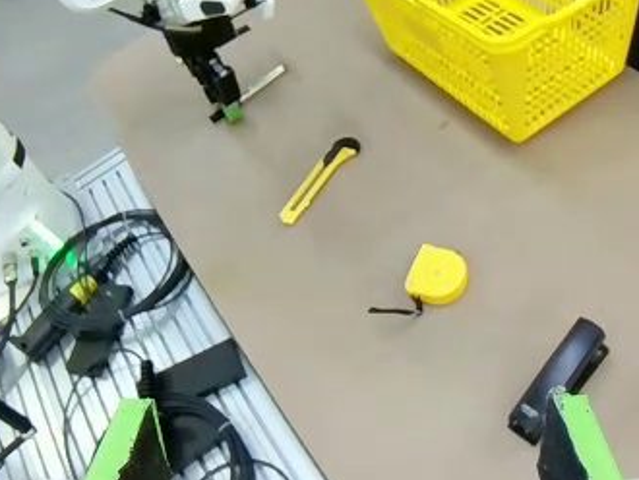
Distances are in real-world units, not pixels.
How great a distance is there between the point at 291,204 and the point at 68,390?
17.41 inches

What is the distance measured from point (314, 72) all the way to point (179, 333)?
1.384 feet

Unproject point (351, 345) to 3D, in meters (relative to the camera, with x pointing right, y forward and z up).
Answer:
(0.032, 0.719, -0.109)

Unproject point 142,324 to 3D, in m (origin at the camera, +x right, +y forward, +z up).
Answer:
(-0.259, 1.005, -0.125)

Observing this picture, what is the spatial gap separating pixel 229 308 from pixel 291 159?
0.225 metres

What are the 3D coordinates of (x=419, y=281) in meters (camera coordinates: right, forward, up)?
(0.101, 0.712, -0.043)

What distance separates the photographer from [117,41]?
3.005m

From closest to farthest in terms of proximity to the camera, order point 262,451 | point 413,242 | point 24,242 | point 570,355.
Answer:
1. point 570,355
2. point 413,242
3. point 262,451
4. point 24,242

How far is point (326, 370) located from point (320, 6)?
645 mm

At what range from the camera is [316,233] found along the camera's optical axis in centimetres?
81.9

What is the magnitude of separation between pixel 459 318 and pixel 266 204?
297mm

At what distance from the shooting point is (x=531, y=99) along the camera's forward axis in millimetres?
738

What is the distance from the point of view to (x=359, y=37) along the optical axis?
1.021 m

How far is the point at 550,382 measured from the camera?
0.580 metres

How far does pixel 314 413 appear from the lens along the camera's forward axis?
68.5 centimetres

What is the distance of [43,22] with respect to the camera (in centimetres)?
337.7

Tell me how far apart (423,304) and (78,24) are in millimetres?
3034

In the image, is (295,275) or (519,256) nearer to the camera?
(519,256)

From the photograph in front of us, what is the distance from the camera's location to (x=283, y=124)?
3.125 feet

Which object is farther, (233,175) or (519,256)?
(233,175)

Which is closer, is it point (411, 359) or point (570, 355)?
point (570, 355)

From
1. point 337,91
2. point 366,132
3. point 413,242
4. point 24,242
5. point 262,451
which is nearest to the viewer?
point 413,242

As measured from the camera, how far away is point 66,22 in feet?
10.757
